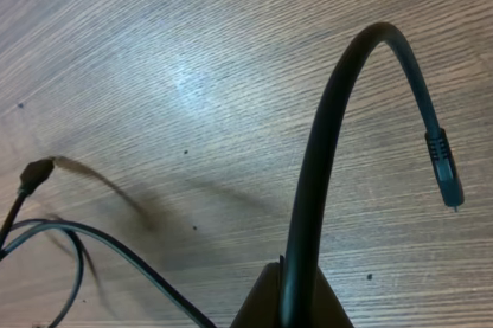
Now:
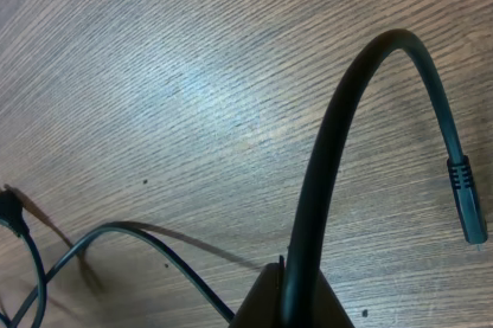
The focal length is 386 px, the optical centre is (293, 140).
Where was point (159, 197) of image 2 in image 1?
[197, 166]
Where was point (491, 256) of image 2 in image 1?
[479, 233]
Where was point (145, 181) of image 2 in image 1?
[185, 152]
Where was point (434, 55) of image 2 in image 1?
[452, 68]
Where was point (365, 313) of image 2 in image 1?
[370, 276]
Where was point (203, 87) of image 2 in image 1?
[251, 74]
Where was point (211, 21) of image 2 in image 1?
[267, 20]
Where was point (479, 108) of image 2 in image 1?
[483, 113]
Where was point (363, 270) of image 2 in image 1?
[372, 240]
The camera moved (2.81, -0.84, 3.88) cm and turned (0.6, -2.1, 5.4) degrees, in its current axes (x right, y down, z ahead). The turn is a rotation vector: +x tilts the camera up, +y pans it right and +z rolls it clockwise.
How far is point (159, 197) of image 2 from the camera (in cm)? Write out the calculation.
In image 1: (197, 166)
Lens distortion: small
Corrected for the turn = (197, 166) rotated by (-0.6, 2.1, -5.4) degrees = (215, 178)
Disparity in x = 215 - 159 = 56 px
Pixels from centre = 215 - 293 = -78 px
Depth = (focal length · move right - pixels from centre · move ahead) / disparity = (386 · 2.81 - (-78) · 3.88) / 56 = (1084.66 - (-302.64)) / 56 = 1387.3 / 56 = 24.8 cm
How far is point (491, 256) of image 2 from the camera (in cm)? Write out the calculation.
In image 1: (479, 233)
Lens distortion: small
Corrected for the turn = (479, 233) rotated by (-0.6, 2.1, -5.4) degrees = (506, 220)
Disparity in y = 220 - 256 = -36 px
Pixels from centre = 220 - 140 = 80 px
Depth = (focal length · move down - pixels from centre · move ahead) / disparity = (386 · (-0.84) - 80 · 3.88) / (-36) = (-324.24 - 310.4) / (-36) = -634.64 / (-36) = 17.6 cm
